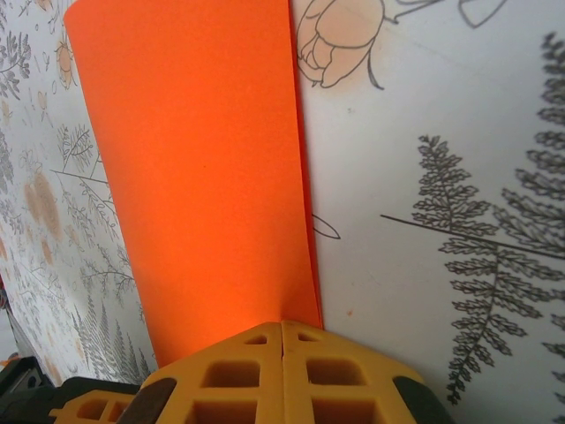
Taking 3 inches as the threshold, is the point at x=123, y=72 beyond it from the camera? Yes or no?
Yes
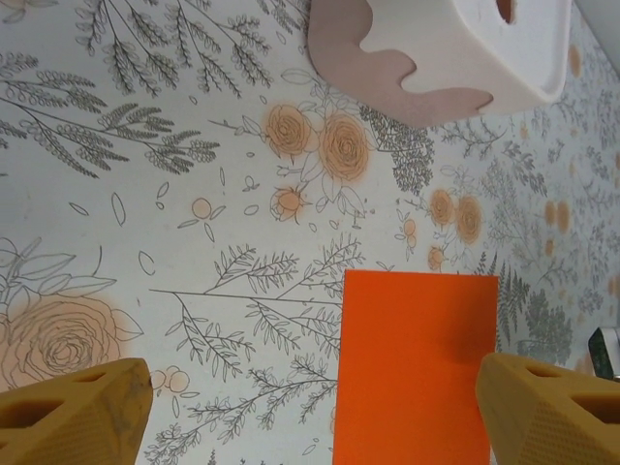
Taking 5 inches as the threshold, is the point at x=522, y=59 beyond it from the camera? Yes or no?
Yes
